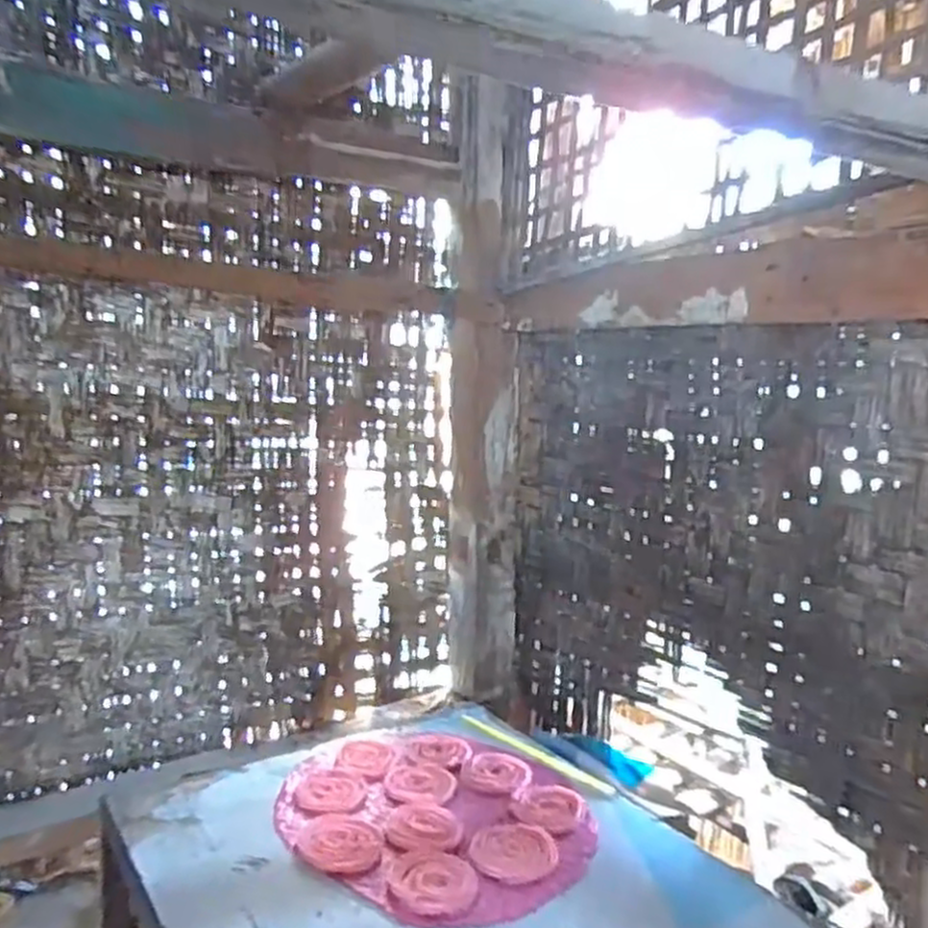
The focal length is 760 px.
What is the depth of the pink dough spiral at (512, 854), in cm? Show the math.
Edges: (466, 854), (559, 854)
Physical size: about 9.6 cm
Size in pixels = 559 - 466 = 93 px
Distance = focal length * physical size / size in pixels = 760 * 9.6 / 93 = 78.5 cm
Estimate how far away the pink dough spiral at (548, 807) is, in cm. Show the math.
Edges: (509, 810), (588, 810)
Physical size: about 9.1 cm
Size in pixels = 588 - 509 = 79 px
Distance = focal length * physical size / size in pixels = 760 * 9.1 / 79 = 87.5 cm
